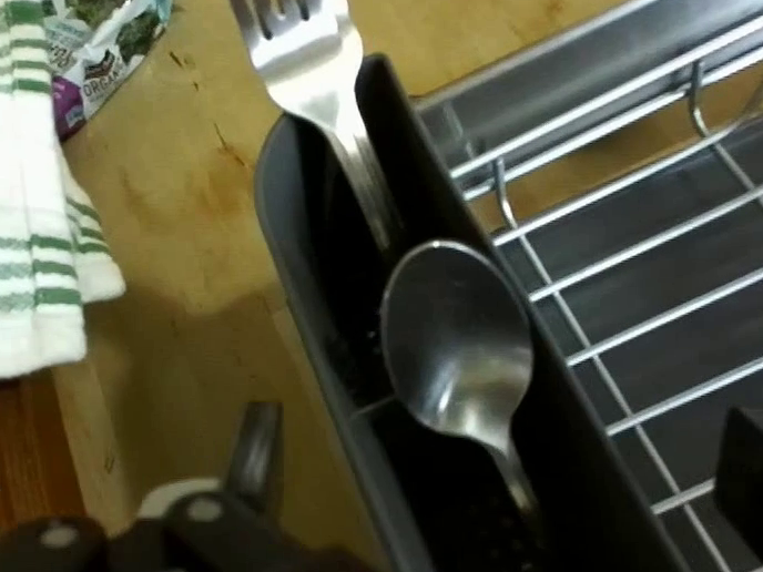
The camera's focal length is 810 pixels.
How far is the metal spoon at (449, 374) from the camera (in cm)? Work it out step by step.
True span ≈ 3.5 cm
Edge pixels: (388, 374), (532, 374)
Apparent span = 532 - 388 = 144 px
Distance = focal length * true span / apparent span = 810 * 3.5 / 144 = 19.7 cm
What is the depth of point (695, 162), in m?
0.328
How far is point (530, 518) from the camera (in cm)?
20.7
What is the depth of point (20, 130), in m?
0.302
